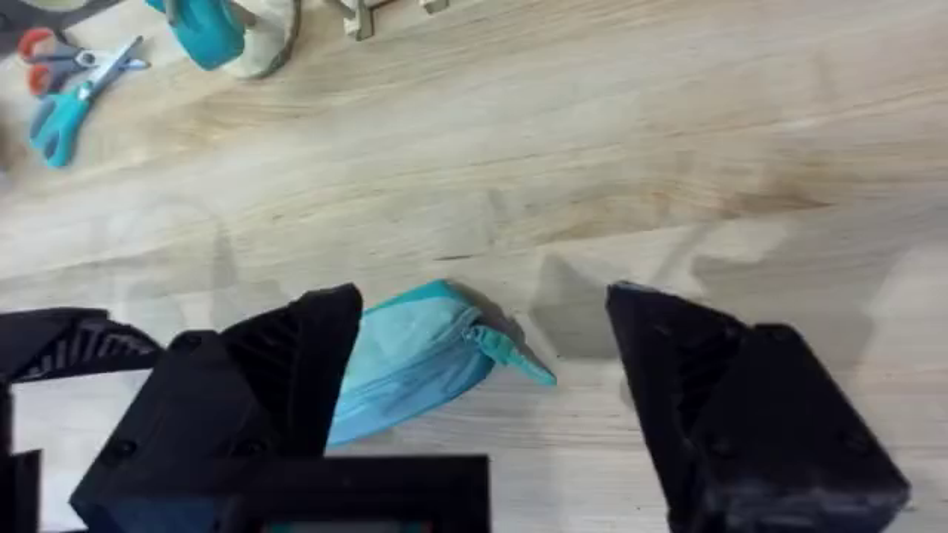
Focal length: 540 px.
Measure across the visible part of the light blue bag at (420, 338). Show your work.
Actual size ≈ 8.2 cm
Edge pixels: (408, 291), (439, 404)
Apparent size = √((439 − 408)² + (404 − 291)²) = 117 px
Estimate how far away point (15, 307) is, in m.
0.63
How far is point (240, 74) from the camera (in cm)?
48.2
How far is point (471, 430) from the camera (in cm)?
38.6
